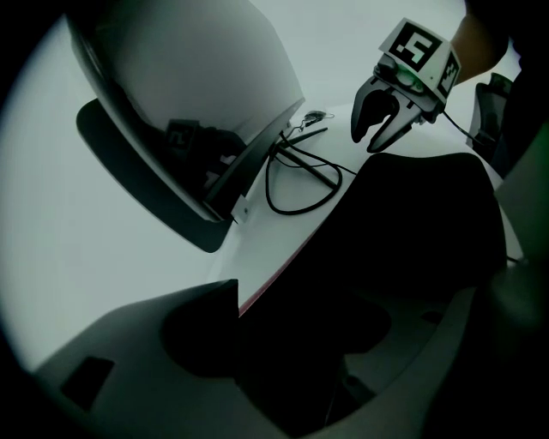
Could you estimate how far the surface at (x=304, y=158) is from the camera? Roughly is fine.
I'd say 0.29 m.
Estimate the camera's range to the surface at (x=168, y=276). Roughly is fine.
Roughly 0.17 m.
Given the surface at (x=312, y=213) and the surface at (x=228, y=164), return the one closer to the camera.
the surface at (x=228, y=164)
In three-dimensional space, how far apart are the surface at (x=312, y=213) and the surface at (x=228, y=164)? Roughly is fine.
0.14 m or so.
